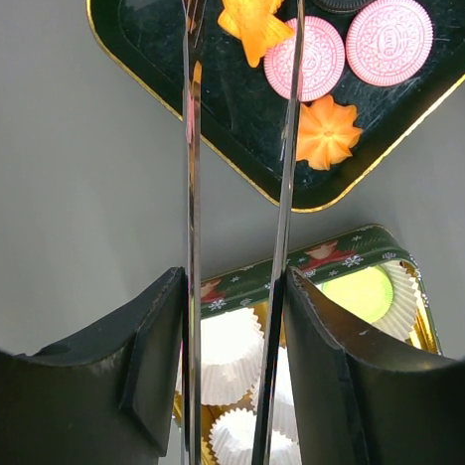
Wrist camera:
1. Panning which way, right or left, would be a mistake if you want the black tray @ (136, 22) centred in the shot?
right
2. If the robot was trying to centre the black tray @ (136, 22), did its aim overshoot to the right?
yes
3. Sliding the dark round cookie @ (352, 2) straight sideways out of the frame, which way is the shorter trip, left or right?
right
